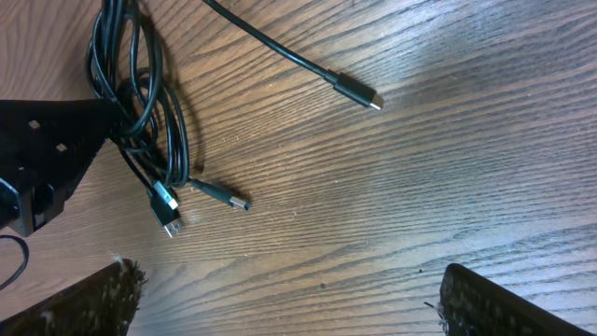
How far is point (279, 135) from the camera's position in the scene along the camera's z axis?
0.685 feet

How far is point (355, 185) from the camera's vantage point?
7.70 inches

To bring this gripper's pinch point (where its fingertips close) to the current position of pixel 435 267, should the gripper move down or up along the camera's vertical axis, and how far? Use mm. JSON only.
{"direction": "down", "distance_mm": 29}

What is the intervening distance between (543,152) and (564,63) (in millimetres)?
41

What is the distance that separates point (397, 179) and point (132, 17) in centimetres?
22.2

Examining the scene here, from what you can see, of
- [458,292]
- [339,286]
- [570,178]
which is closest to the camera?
[458,292]

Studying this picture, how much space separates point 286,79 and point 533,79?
0.425ft

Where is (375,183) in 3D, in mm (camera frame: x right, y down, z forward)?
(50, 11, 189)

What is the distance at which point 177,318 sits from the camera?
0.335 m

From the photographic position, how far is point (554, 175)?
0.149 metres

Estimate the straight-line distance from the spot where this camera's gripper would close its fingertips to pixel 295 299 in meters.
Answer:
0.171

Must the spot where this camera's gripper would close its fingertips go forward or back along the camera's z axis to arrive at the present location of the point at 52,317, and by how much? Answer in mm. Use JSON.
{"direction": "back", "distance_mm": 34}

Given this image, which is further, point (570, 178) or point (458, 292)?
point (570, 178)

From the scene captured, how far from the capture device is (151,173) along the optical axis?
26.4 cm

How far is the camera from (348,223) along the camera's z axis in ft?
0.677

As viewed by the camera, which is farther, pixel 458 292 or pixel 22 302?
pixel 22 302

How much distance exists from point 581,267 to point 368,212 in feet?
0.364

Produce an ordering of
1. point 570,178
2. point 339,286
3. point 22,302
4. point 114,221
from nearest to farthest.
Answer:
point 570,178
point 339,286
point 114,221
point 22,302

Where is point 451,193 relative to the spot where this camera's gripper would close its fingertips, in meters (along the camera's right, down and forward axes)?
(0.089, -0.019, 0.077)

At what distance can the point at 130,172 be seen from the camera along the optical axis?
0.956 feet

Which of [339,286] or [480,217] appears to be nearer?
[480,217]

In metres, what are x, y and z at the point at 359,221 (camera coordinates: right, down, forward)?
(0.042, 0.037, 0.202)

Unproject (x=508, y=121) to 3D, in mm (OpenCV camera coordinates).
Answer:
(106, -22, 150)

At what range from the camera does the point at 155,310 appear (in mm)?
350

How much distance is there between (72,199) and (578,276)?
1.501ft

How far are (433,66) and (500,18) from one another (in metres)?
0.034

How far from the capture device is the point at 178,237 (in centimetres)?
29.0
